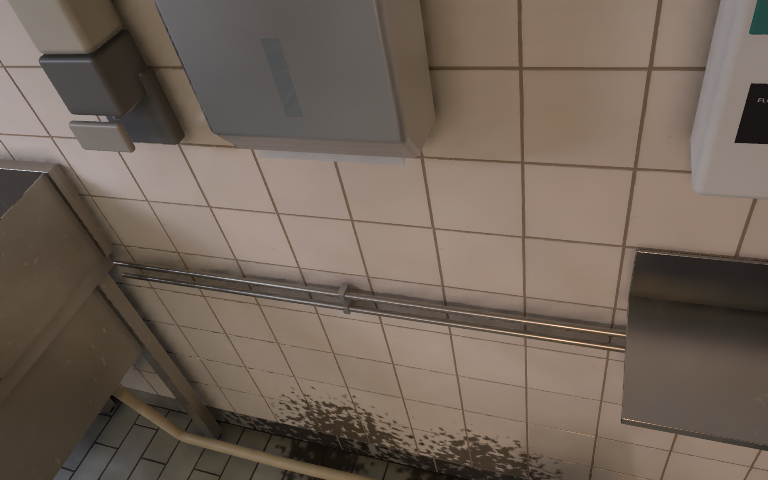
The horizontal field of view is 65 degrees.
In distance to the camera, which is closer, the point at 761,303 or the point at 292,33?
the point at 292,33

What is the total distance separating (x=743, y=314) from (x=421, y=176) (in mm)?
536

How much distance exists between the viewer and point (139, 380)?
6.420ft

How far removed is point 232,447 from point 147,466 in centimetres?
31.8

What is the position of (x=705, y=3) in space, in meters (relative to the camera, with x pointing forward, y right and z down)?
(0.643, 0.344, -0.253)

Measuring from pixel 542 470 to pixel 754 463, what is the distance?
484 millimetres

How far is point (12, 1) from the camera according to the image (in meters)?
0.824

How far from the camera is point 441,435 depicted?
1.565 metres

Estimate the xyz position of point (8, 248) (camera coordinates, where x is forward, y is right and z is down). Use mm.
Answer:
(1150, -719, 16)

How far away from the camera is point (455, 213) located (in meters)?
0.979

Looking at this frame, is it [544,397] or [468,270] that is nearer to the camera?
[468,270]

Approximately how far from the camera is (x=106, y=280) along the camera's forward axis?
1.426 meters

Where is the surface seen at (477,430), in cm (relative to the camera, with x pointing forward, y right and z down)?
(148.5, 23.1, 47.1)

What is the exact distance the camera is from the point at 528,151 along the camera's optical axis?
849mm

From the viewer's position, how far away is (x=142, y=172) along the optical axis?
1.160 m

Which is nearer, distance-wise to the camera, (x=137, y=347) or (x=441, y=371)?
(x=441, y=371)

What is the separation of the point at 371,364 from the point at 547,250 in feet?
1.960

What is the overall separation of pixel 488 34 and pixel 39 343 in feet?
3.552

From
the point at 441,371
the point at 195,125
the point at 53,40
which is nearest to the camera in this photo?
the point at 53,40

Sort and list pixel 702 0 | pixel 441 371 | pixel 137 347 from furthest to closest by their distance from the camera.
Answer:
1. pixel 137 347
2. pixel 441 371
3. pixel 702 0

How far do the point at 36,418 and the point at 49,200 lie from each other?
478mm

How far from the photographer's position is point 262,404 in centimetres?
178.5

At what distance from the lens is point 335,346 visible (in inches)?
55.36
